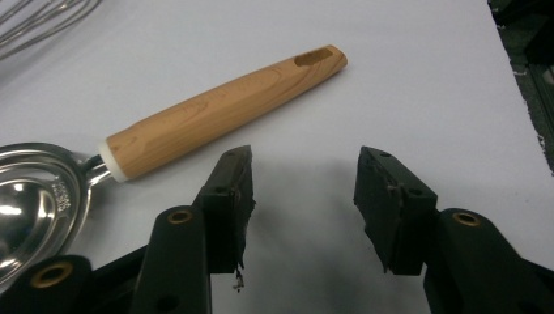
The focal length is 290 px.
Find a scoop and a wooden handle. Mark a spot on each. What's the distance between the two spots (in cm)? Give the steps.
Scoop: pixel (39, 202), depth ≈ 11.4 cm
Wooden handle: pixel (222, 111), depth ≈ 13.0 cm
Offset in the image plane ≈ 8.1 cm
Depth offset = 13.0 − 11.4 = 1.6 cm
Total distance = √(offset in the image plane² + depth offset²) = √(8.1² + 1.6²) = 8.3 cm
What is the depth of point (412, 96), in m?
0.150
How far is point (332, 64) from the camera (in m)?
0.154
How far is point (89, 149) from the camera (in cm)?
13.7
